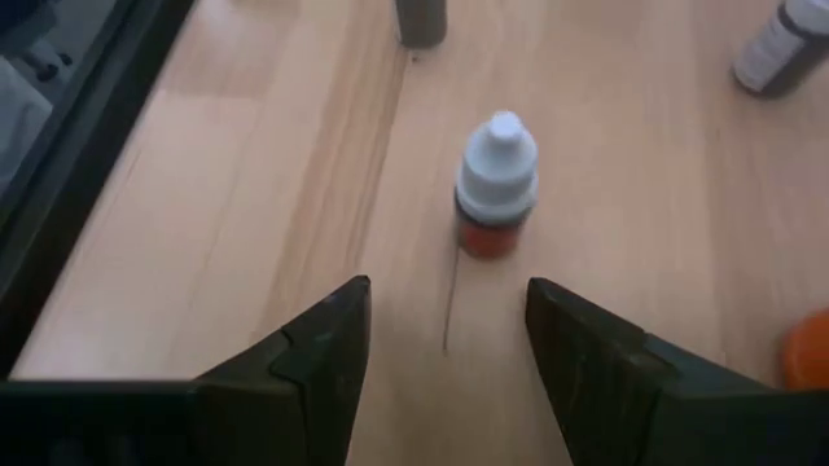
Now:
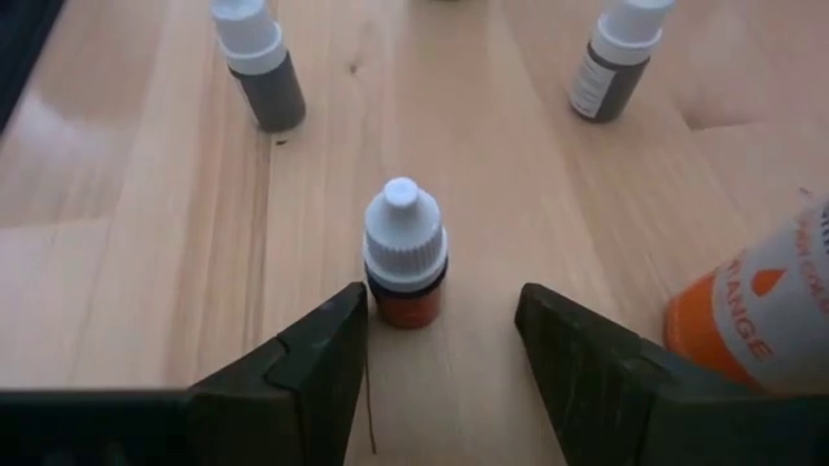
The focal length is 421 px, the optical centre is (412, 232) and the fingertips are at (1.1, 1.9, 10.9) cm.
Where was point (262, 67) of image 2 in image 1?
out of view
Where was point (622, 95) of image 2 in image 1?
[804, 69]
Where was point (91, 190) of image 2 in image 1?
[251, 71]
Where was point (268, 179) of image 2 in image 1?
[399, 92]
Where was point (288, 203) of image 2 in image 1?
[412, 118]
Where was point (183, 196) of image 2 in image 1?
[323, 93]
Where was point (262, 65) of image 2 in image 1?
out of view
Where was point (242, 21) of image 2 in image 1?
out of view
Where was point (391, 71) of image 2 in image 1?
[540, 4]
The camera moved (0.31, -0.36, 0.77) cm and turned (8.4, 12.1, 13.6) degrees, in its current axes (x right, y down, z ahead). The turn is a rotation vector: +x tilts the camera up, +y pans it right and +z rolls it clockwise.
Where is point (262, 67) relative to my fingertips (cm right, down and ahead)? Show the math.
Match in image 1: out of view, so can't triangulate
Depth ≈ 12.0 cm
Right of the camera = (x - centre x) · depth / focal length = (262 - 412) · 12.0 / 421 = -4.3 cm
Down from the camera = (y - centre y) · depth / focal length = (67 - 232) · 12.0 / 421 = -4.7 cm
Offset = (right, down, depth) - fingertips = (-4.3, -4.7, 12.0) - (1.1, 1.9, 10.9) = (-5.4, -6.6, 1.1) cm
Is that point where the fingertips would close? no
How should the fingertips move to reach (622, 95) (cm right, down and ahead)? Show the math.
Match in image 1: (804, 69)
Lens distortion: small
Corrected for the turn = (804, 69) rotated by (-8.4, -12.1, -13.6) degrees = (618, 92)
Shift in x = 618 - 622 = -4 px, too small to triangulate
Depth ≈ 13.0 cm
Right of the camera = (x - centre x) · depth / focal length = (622 - 412) · 13.0 / 421 = 6.5 cm
Down from the camera = (y - centre y) · depth / focal length = (95 - 232) · 13.0 / 421 = -4.2 cm
Offset = (right, down, depth) - fingertips = (6.5, -4.2, 13.0) - (1.1, 1.9, 10.9) = (5.4, -6.1, 2.1) cm
Is that point where the fingertips would close? no
